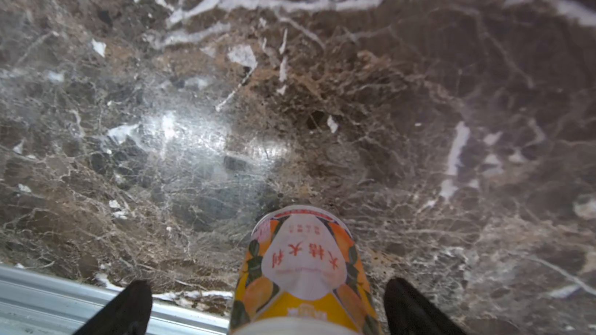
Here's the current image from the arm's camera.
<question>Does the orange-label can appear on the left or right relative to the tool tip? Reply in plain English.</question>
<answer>I'm going with right.</answer>
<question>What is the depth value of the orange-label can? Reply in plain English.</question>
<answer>Its depth is about 3.9 in.</answer>
